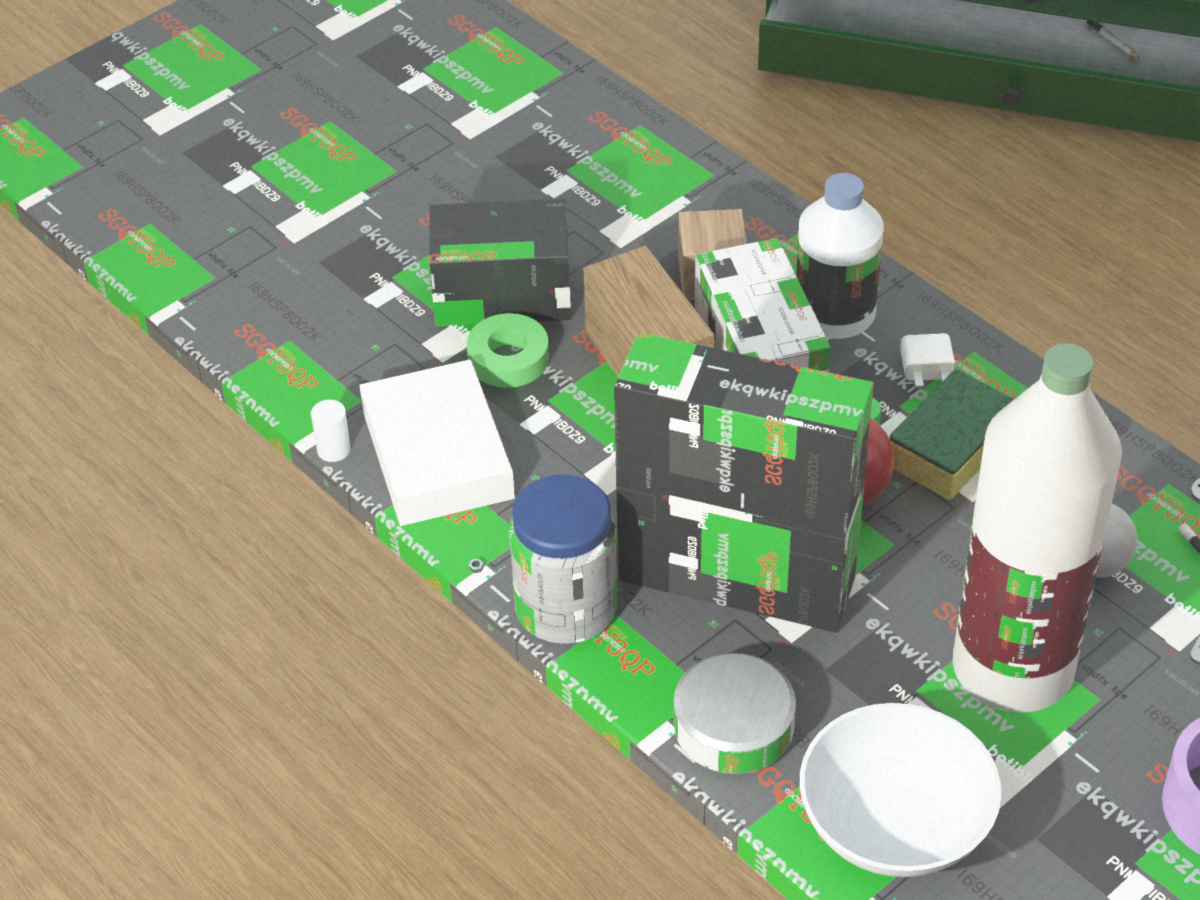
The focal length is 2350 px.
What's the depth to the spot at (907, 49)? Reply in plain English.
Answer:
I'd estimate 330 centimeters.
how far away is the can at (734, 713) from the camera in this shot
Reply in plain English.
Answer:
163 centimeters or so.
Tell me whether the bowl at (900, 789) is closer to the camera than the spot at (285, 713). Reply YES or NO.
Answer:
YES.
please estimate depth for the cylinder at (330, 430)
Reply in plain English.
Answer:
It's about 182 centimeters away.
Give me the range from the camera to the box at (499, 261). Reply in plain English.
Answer:
It's roughly 189 centimeters from the lens.
distance from camera to the spot at (159, 178)? Reply in plain English.
Answer:
208 centimeters from the camera.
Distance, the cylinder at (330, 430) to the bowl at (900, 789)? Reply in plain English.
Answer:
Approximately 52 centimeters.
